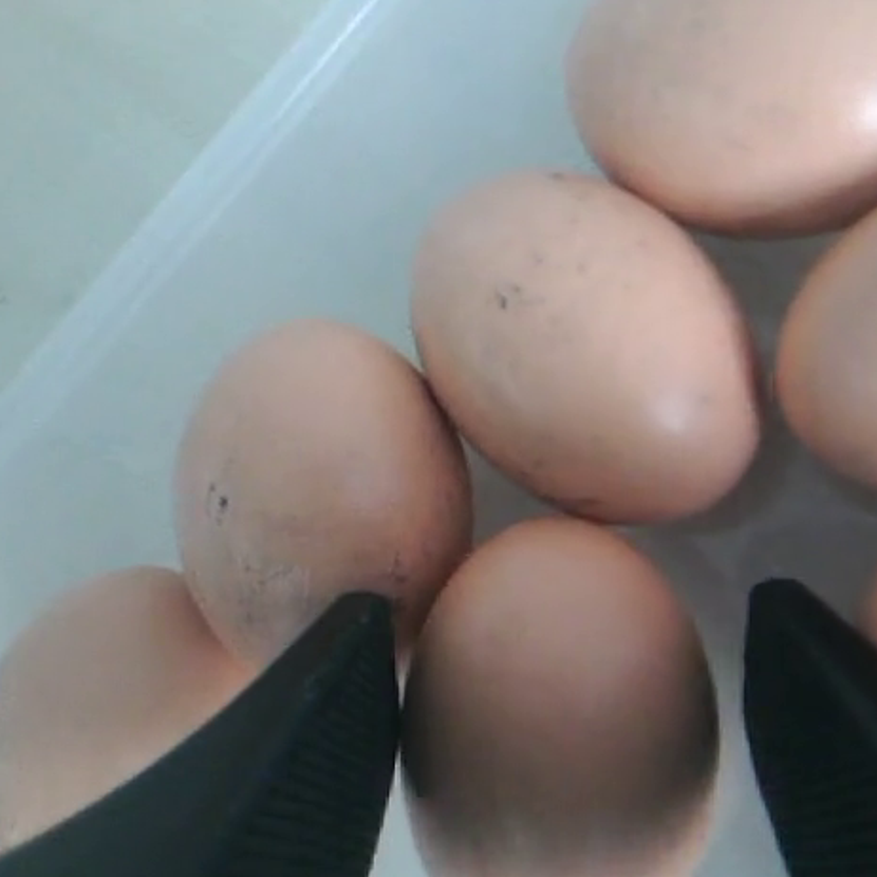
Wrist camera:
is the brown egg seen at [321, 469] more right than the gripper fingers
No

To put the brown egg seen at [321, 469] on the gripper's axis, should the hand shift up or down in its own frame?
Up

